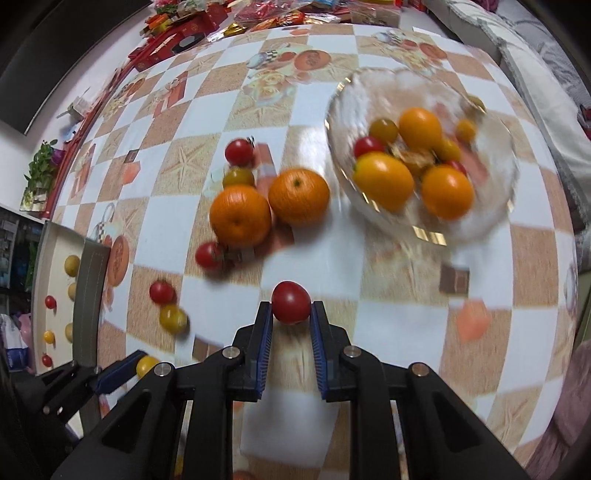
Looking at this photo, what's the depth of the red cherry tomato at (290, 302) in cm?
11.3

Pixel (381, 218) and pixel (196, 305): which is further from the camera?
pixel (196, 305)

Distance from camera: which is greater, pixel (234, 350) or pixel (164, 149)?
pixel (164, 149)

Need depth of pixel (465, 144) from the camera. [cm]
12.6

How far into the scene is pixel (397, 390), counting from the camera in cm?
6.0

Please give distance of pixel (381, 218) from the red cherry tomato at (290, 302). [cm]
6.0

Please give distance of pixel (397, 390) from pixel (234, 350). [cm]
6.0

